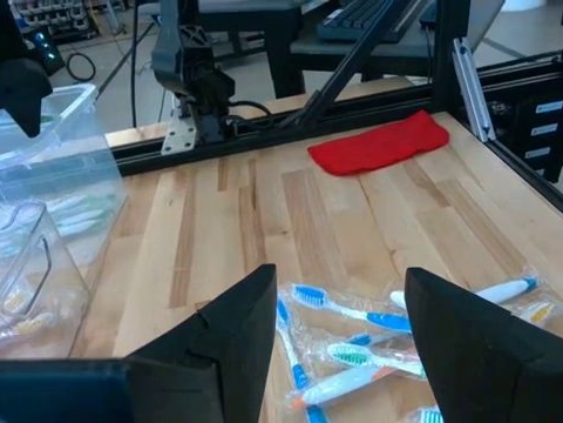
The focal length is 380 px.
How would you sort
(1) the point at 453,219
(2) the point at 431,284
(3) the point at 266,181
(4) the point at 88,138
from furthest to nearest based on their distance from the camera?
(3) the point at 266,181, (4) the point at 88,138, (1) the point at 453,219, (2) the point at 431,284

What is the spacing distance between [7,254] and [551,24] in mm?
4238

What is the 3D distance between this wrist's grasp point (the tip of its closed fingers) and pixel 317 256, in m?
0.28

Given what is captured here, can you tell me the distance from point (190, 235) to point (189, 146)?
18.8cm

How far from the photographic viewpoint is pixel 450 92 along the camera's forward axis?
555 millimetres

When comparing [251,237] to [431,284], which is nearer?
[431,284]

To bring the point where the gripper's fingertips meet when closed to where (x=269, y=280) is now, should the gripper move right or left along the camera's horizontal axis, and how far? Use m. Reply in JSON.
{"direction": "left", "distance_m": 0.021}

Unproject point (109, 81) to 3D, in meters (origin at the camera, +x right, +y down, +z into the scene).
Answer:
(-1.627, -1.232, 3.718)

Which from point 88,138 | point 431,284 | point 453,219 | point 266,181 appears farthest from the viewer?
point 266,181

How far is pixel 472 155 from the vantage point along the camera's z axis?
1.548 ft

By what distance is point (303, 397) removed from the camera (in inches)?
10.20

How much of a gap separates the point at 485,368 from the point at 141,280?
1.268 ft

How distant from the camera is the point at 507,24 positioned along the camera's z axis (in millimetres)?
3404

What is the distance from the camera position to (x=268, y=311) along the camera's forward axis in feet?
0.30

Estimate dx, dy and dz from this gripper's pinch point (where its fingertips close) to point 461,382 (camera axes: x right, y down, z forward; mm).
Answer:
(18, 14, -36)

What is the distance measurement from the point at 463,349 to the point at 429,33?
2.432 feet

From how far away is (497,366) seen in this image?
6.1 cm

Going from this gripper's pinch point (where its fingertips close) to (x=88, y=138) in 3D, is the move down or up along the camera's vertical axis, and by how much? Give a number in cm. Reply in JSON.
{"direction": "up", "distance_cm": 10.0}

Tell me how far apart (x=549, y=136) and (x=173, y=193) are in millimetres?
616

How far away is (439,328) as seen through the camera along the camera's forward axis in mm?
82

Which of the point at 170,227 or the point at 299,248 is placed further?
the point at 170,227

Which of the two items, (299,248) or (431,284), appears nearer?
(431,284)

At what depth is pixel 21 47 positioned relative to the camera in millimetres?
390

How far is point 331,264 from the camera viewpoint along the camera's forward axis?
370 millimetres

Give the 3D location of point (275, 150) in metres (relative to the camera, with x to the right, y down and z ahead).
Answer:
(-0.009, -0.089, 0.565)

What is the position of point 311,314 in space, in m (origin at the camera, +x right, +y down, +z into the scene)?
(0.026, 0.087, 0.322)

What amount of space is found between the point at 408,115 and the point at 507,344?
0.57 metres
